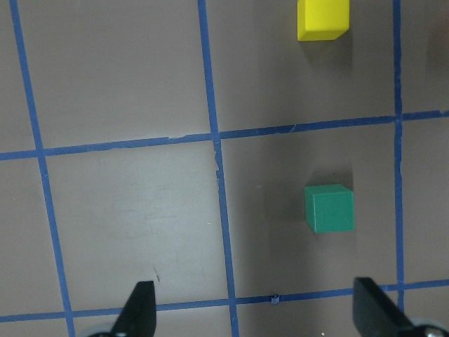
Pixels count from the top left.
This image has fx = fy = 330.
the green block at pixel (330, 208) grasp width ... 6.0 centimeters
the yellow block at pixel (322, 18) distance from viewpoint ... 36.5 centimeters
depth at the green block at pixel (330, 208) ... 39.7 centimeters
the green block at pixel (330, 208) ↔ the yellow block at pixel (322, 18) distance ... 22.0 centimeters
